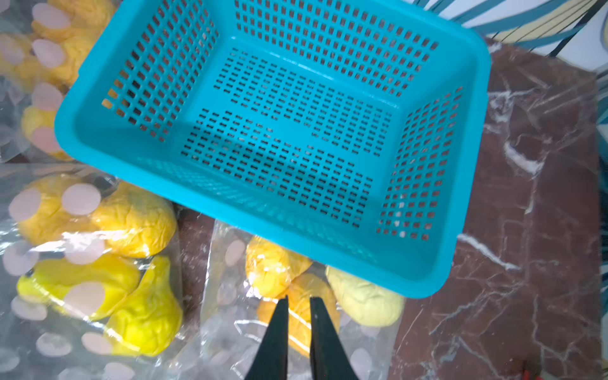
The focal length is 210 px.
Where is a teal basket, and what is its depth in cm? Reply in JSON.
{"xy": [296, 116], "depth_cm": 30.6}
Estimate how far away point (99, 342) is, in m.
0.184
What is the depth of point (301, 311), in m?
0.205
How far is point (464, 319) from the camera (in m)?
0.279
